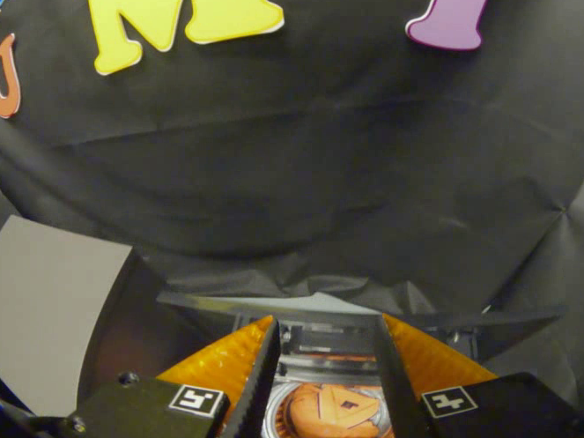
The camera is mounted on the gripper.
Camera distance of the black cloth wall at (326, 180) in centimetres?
60.2 cm
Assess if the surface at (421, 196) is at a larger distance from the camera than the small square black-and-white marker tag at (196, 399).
yes
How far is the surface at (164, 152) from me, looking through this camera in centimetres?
54.2 cm
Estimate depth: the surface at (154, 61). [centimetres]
35.2 cm
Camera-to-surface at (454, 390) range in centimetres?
6.5 cm
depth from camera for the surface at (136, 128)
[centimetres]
48.3 cm
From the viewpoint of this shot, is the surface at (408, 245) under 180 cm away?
yes
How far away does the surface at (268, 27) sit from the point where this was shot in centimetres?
30.9 cm
